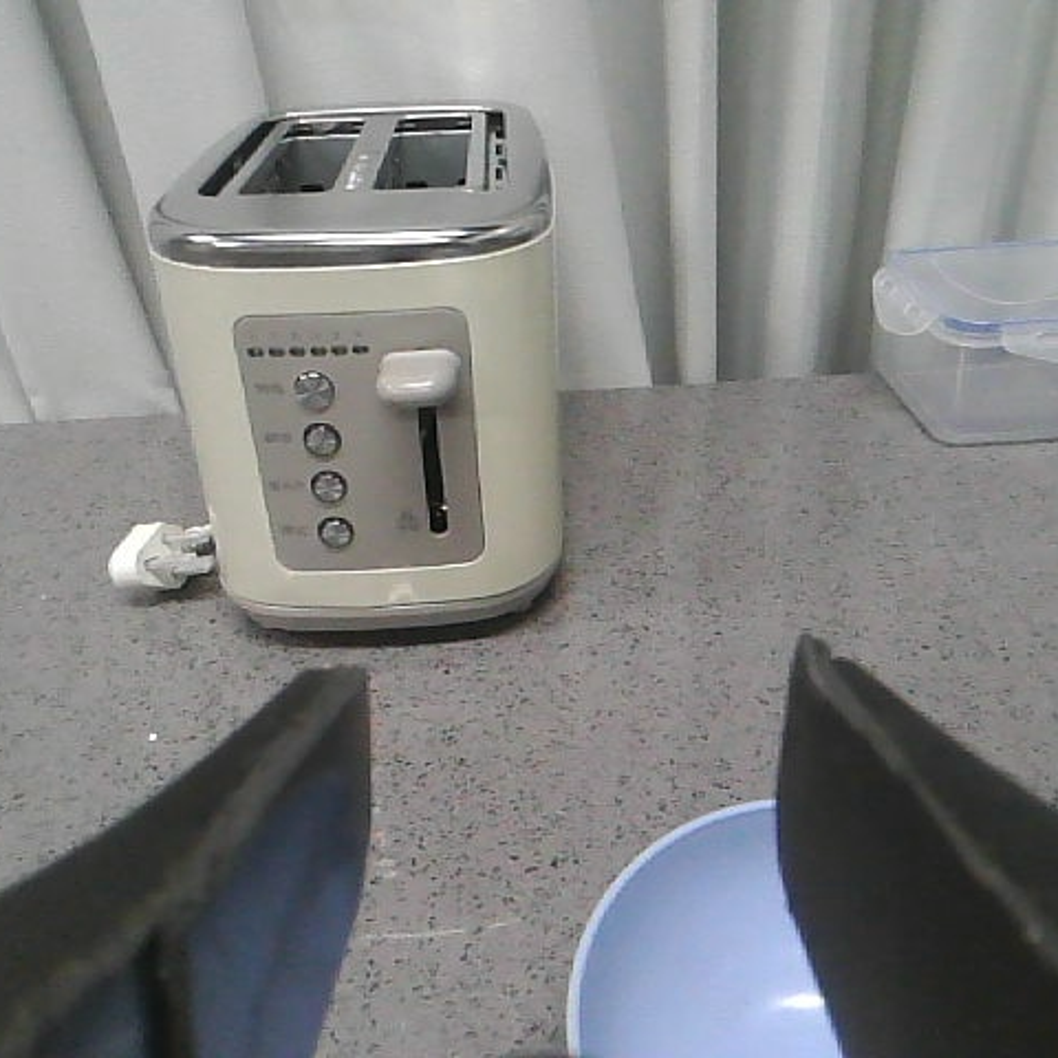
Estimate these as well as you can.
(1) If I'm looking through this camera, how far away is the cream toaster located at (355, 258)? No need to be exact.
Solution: 37cm
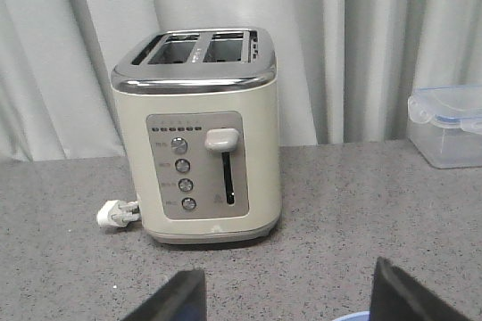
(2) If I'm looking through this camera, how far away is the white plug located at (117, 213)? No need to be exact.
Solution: 49cm
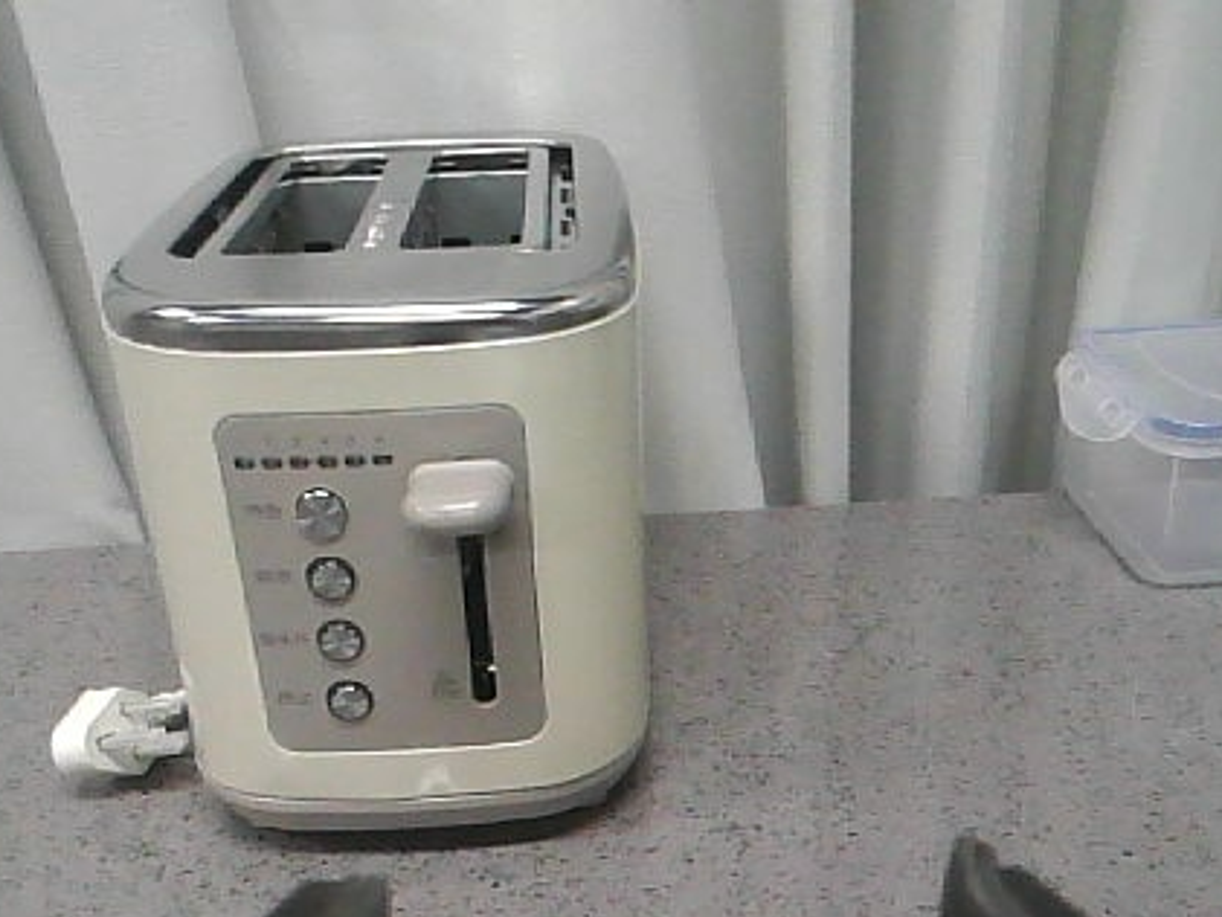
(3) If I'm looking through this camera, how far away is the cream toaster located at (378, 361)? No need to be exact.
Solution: 37cm
